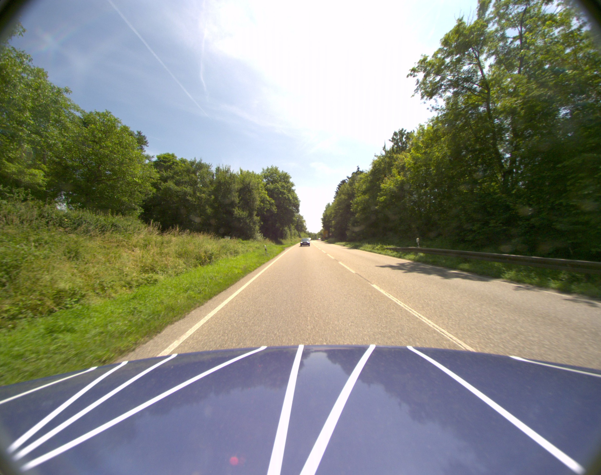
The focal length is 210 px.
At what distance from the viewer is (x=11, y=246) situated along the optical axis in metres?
6.25

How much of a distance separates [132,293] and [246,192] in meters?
26.7

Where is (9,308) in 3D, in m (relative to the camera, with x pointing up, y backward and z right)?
(-1.39, -4.27, -5.92)

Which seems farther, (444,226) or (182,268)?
(444,226)

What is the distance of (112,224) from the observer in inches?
623

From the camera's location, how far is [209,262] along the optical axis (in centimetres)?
1256

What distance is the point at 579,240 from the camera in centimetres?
752

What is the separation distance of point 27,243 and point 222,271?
603 cm

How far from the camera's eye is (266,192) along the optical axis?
41101 mm

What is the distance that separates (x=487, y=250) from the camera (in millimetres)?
11479

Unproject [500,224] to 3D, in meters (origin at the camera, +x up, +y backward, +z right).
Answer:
(0.76, -10.64, 10.02)

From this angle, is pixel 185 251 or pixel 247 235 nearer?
pixel 185 251

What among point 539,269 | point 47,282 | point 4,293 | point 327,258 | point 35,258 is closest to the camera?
point 4,293

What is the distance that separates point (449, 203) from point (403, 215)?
8.54 meters

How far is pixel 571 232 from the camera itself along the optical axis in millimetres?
7443

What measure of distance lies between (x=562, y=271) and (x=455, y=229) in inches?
382

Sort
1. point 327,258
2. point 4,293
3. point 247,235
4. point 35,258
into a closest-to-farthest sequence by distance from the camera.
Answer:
point 4,293, point 35,258, point 327,258, point 247,235

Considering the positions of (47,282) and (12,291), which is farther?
(47,282)

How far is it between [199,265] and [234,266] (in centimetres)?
191

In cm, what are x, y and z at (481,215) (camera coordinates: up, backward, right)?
(144, -1227, 1043)

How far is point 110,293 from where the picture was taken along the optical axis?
20.8 feet

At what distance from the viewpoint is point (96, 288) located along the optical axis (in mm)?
5876

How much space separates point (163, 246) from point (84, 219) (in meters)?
7.31
